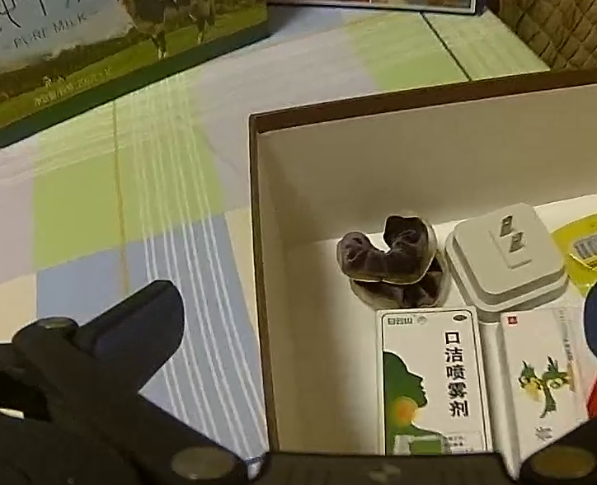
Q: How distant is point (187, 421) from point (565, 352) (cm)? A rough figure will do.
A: roughly 22 centimetres
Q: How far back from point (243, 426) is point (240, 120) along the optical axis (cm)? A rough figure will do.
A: roughly 15 centimetres
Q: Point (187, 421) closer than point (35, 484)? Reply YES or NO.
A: NO
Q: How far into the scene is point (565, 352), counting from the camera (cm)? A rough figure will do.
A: roughly 31 centimetres
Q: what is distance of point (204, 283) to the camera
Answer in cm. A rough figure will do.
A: roughly 40 centimetres
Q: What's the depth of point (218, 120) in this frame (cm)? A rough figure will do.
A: roughly 50 centimetres
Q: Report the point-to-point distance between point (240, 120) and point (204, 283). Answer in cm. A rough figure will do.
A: roughly 15 centimetres
